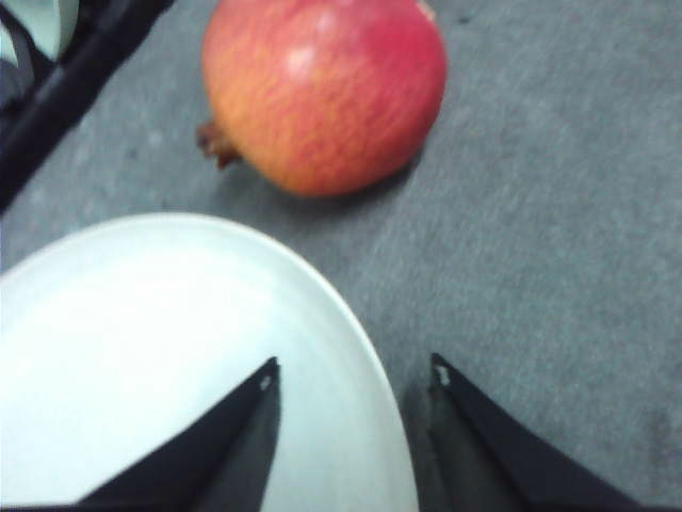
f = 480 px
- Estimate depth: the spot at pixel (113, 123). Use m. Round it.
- It's about 0.26 m away.
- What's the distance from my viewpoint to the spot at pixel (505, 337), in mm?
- 150 mm or so.
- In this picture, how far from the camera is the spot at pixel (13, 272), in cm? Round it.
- Around 20 cm.
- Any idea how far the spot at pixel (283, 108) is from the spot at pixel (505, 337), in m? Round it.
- Close to 0.10 m.
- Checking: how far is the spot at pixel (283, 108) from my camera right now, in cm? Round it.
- About 14 cm from the camera.
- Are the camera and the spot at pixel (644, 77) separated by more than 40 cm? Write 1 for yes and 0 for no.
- 0
